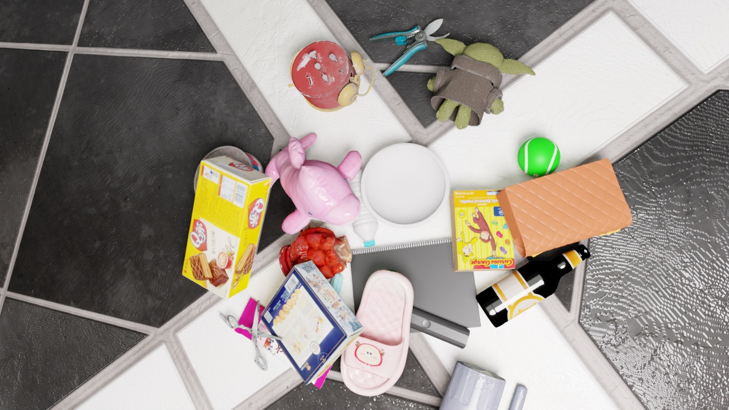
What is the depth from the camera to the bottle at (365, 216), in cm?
91.5
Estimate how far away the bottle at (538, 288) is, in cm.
80.6
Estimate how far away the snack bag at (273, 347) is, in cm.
91.9
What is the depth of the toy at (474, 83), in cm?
88.6
